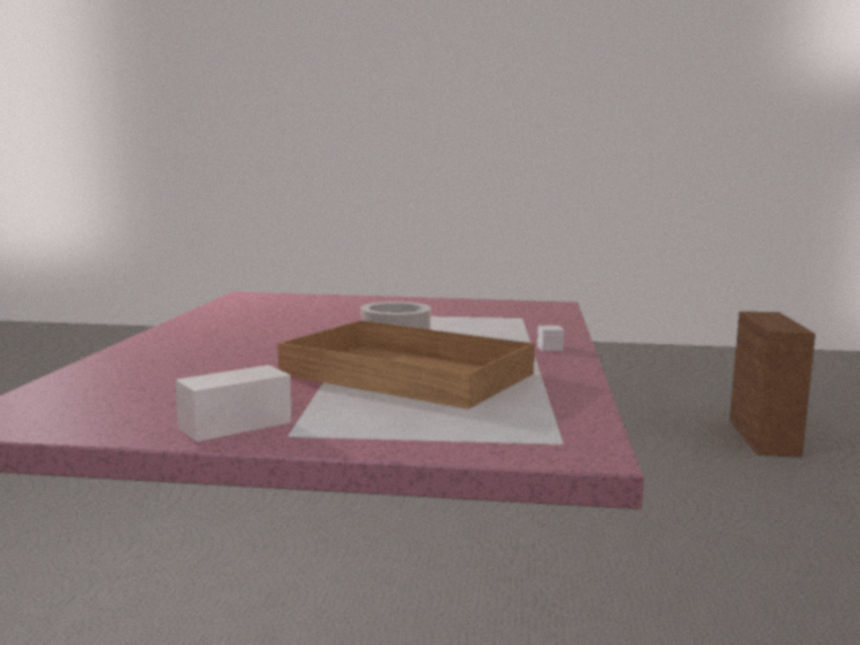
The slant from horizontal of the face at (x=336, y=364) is 90 deg.
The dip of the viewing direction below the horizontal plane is 11 deg.
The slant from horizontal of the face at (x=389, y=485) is 90 deg.
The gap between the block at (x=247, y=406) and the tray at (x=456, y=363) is 111 mm.
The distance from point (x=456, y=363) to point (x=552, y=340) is 157 mm.
